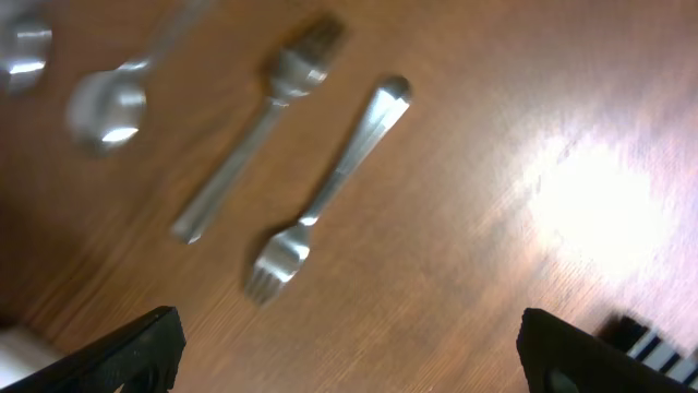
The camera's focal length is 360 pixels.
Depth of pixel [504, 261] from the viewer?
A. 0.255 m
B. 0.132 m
A

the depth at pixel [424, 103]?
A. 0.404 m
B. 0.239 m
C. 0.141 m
B

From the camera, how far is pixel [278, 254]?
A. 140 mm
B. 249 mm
B

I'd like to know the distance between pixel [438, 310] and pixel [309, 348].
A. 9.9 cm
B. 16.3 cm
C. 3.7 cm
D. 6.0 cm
A

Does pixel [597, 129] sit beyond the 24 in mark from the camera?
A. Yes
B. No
B

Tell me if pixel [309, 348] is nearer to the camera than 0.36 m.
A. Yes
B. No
A

